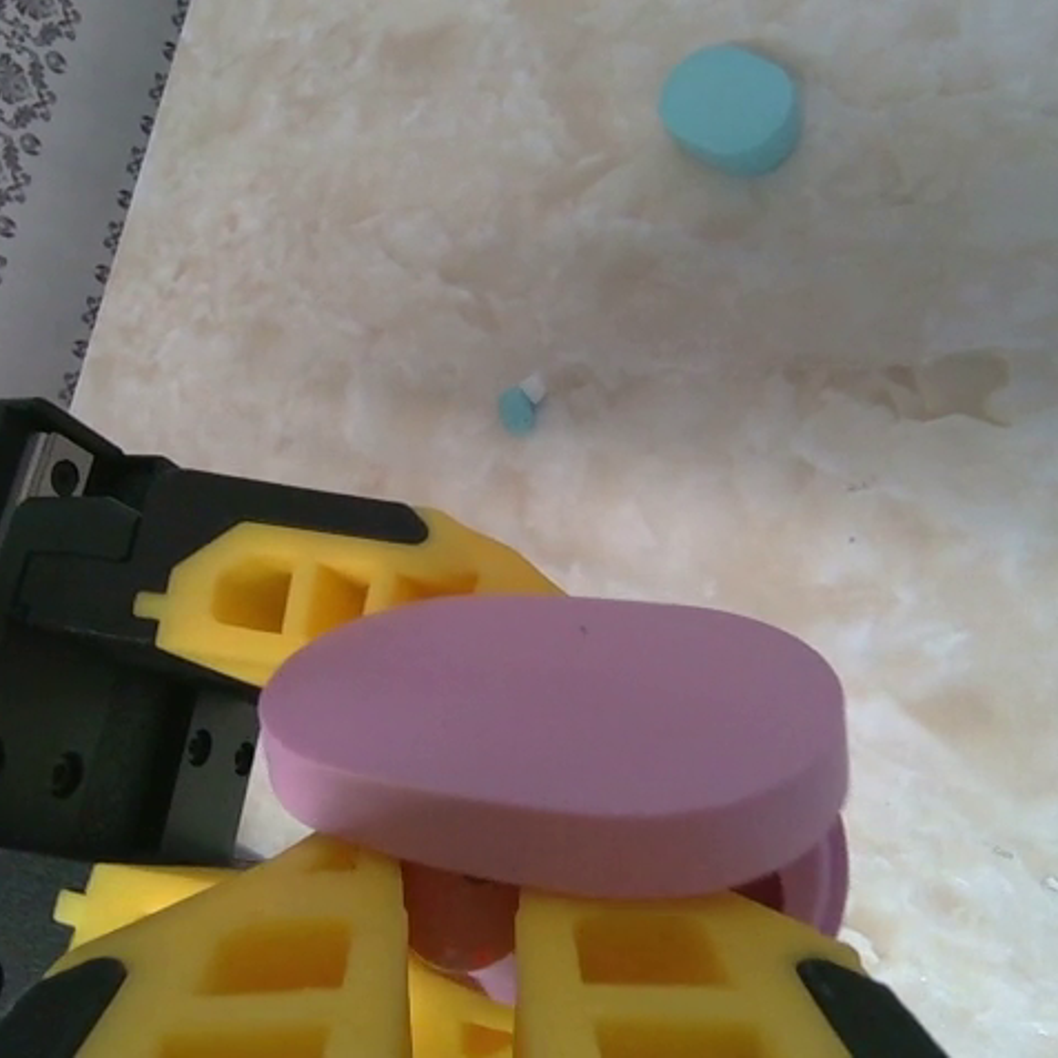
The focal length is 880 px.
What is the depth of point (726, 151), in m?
0.347
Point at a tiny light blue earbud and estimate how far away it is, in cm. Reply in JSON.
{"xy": [522, 409], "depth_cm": 38.9}
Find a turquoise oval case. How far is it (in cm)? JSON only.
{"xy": [728, 109], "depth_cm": 34.8}
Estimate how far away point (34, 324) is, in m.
0.625
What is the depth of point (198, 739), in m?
0.156
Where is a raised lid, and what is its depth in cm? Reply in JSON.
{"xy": [560, 737], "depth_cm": 7.7}
